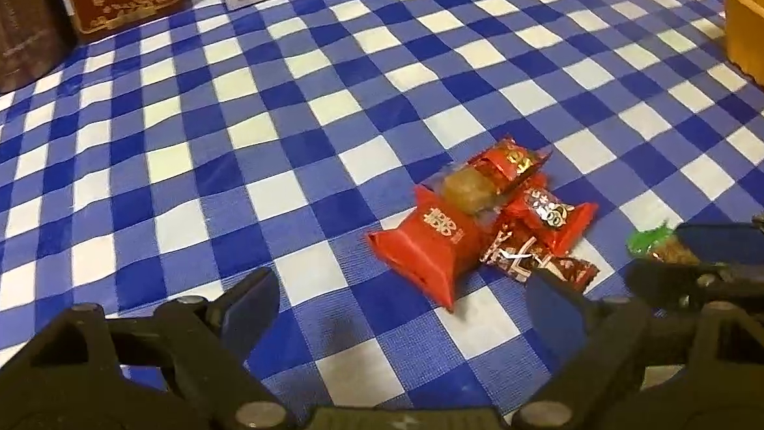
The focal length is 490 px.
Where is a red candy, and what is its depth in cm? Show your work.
Pixel: (555, 222)
Edges: (518, 190), (582, 234)
Apparent size = √((582 - 518)² + (234 - 190)²) = 78 px
Physical size ≈ 3.6 cm
Depth = focal length × physical size / apparent size = 490 × 3.6 / 78 = 22.6 cm
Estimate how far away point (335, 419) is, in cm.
6.0
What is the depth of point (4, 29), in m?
0.302
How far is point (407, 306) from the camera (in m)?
0.200
